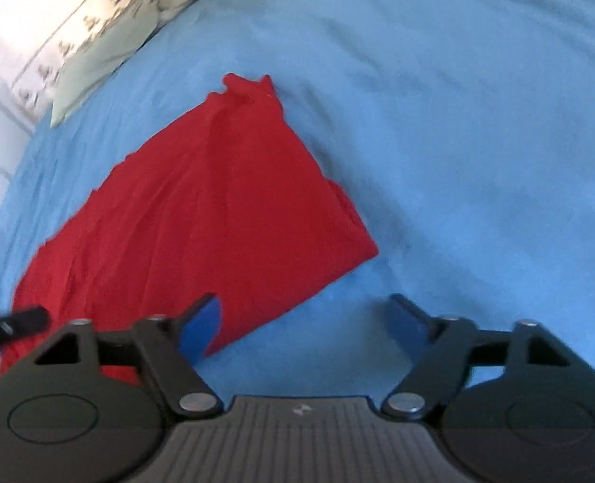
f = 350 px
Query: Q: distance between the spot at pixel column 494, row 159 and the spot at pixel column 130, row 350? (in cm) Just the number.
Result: 16.4
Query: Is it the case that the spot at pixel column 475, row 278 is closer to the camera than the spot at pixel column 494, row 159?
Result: Yep
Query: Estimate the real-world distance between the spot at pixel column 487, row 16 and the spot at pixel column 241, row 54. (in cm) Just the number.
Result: 28.1
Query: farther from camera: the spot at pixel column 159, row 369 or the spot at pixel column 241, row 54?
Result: spot at pixel column 241, row 54
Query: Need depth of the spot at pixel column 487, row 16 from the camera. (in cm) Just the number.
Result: 20.0
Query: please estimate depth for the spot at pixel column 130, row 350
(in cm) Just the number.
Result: 8.2
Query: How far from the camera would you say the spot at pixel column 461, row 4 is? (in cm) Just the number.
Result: 22.3
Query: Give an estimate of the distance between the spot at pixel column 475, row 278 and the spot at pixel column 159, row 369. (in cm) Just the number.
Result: 11.5
